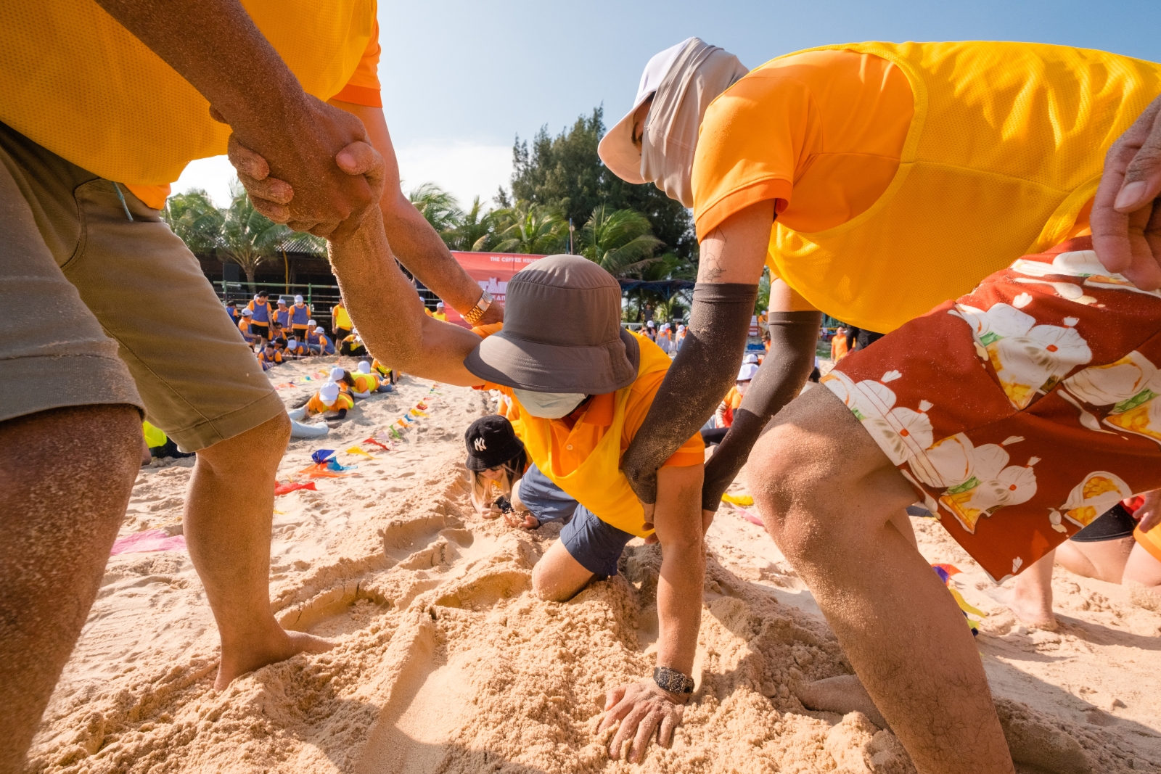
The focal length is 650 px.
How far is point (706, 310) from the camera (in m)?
0.836
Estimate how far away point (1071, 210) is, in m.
0.679
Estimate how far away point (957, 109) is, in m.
0.729
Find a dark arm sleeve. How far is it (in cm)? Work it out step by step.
Location: (691, 379)
Edges: (636, 491), (742, 284)
Apparent span = √((742 - 636)² + (491 - 284)²) = 233 px
Actual span ≈ 30.4 cm
Depth = focal length · actual span / apparent span = 650 · 30.4 / 233 = 84.8 cm
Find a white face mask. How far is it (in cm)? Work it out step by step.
Location: (548, 402)
Edges: (517, 400), (580, 404)
Apparent span = √((580 - 517)² + (404 - 400)²) = 63 px
Actual span ≈ 10.2 cm
Depth = focal length · actual span / apparent span = 650 · 10.2 / 63 = 105.2 cm
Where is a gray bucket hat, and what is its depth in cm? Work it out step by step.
Location: (559, 332)
Edges: (466, 357), (619, 315)
Apparent span = √((619 - 466)² + (357 - 315)²) = 159 px
Actual span ≈ 24.7 cm
Depth = focal length · actual span / apparent span = 650 · 24.7 / 159 = 101.0 cm
